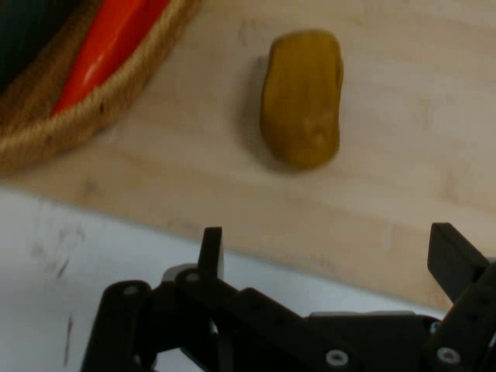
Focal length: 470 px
Query: Across, is the potato bigger than 9 cm? (yes/no)
Result: no
Query: How long is the potato please?
Result: 9.1 cm
